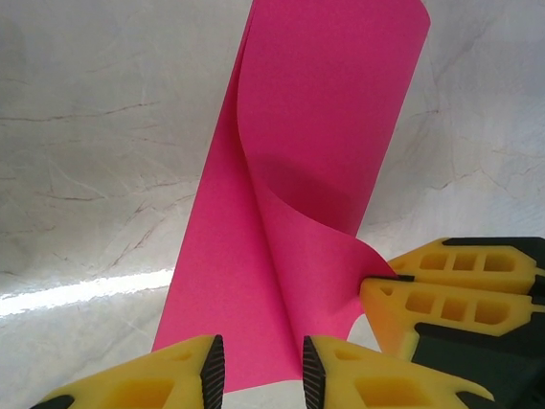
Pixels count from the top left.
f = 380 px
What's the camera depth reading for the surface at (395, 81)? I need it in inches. roughly 7.1 inches
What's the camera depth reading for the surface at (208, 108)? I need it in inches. roughly 4.9 inches
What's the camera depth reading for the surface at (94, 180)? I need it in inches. roughly 4.3 inches
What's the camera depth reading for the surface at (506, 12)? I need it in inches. roughly 9.1 inches
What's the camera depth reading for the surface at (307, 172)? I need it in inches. roughly 6.4 inches
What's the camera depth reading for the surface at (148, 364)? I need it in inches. roughly 2.8 inches
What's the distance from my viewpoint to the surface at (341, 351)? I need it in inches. roughly 3.1 inches
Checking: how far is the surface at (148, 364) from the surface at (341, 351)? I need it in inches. roughly 1.5 inches
